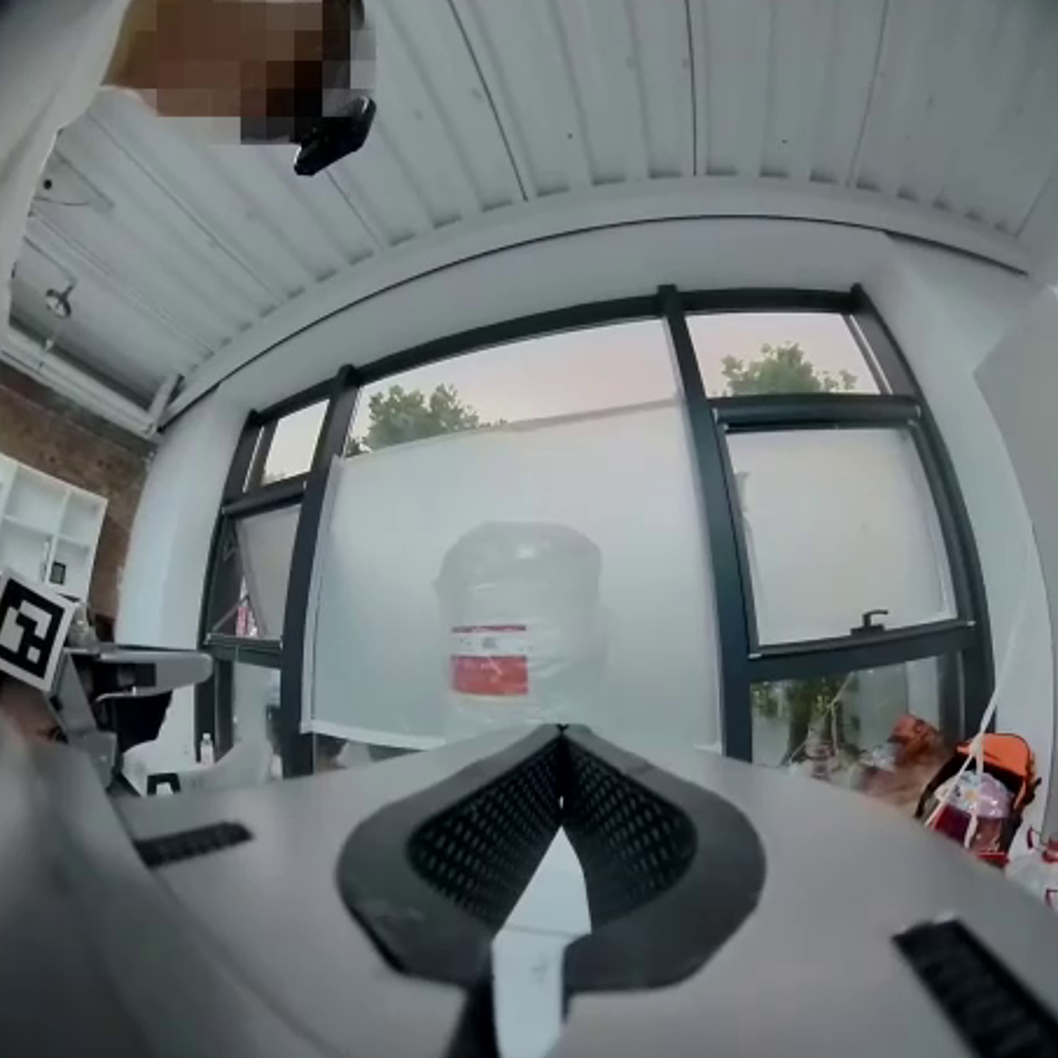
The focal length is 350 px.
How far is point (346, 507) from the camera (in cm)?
148.7
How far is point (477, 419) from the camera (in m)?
1.459
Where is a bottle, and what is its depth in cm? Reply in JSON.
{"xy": [517, 617], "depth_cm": 50.0}
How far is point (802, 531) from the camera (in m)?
1.024
